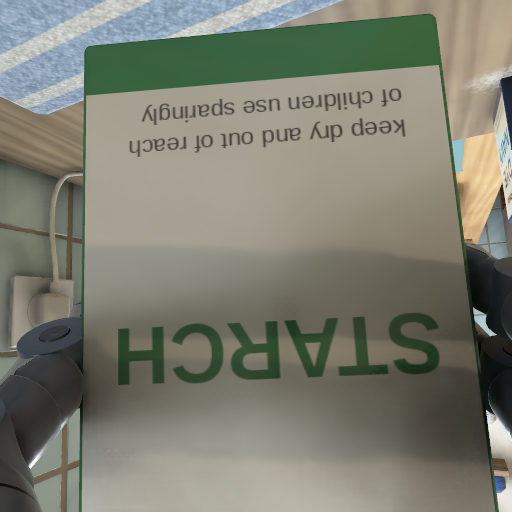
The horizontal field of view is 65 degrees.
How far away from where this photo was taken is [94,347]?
0.10 m

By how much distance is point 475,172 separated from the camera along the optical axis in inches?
31.14

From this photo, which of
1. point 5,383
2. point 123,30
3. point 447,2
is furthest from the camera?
point 447,2

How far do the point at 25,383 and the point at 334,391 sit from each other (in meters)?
0.07

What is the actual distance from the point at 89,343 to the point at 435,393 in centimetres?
8.5

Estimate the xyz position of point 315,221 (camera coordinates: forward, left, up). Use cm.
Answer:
(10.2, -1.5, 0.9)

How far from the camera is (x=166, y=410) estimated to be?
98 millimetres

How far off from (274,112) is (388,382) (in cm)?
7.4

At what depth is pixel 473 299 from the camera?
0.340 ft

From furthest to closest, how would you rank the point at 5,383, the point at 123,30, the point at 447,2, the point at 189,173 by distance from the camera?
the point at 447,2 → the point at 123,30 → the point at 189,173 → the point at 5,383

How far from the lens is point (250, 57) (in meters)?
0.11

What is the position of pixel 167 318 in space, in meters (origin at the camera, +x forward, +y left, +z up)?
(0.101, 0.022, -0.016)

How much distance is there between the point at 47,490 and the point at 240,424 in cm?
52.4

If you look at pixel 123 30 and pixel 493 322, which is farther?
pixel 123 30

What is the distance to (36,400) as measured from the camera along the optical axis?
86mm

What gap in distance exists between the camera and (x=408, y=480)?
9.2 centimetres

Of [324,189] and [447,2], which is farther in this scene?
[447,2]

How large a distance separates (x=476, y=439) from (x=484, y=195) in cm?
101.1

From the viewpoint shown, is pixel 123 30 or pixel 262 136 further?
pixel 123 30

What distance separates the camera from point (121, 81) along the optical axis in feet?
0.37

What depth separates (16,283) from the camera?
0.47 m

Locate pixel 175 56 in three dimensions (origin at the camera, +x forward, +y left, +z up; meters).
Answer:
(0.111, 0.022, 0.055)

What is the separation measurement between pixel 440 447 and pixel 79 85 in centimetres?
32.7
